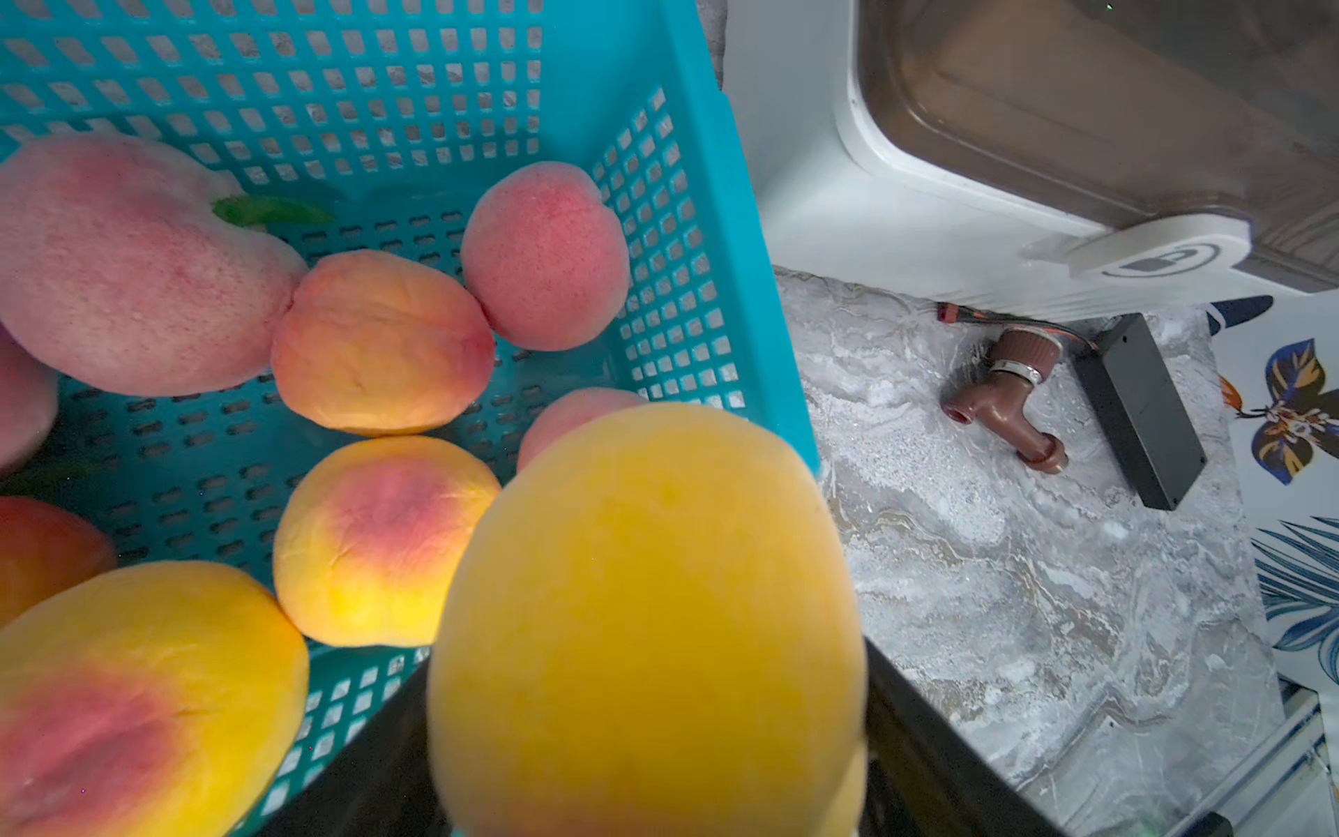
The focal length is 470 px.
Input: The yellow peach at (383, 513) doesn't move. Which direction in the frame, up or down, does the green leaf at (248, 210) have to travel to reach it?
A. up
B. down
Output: B. down
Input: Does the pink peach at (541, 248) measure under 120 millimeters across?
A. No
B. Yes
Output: B. Yes
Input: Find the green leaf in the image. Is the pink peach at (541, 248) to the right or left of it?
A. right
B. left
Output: A. right
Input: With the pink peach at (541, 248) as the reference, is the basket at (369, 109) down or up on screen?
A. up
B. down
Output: A. up
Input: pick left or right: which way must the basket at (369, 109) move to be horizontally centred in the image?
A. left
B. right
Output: B. right
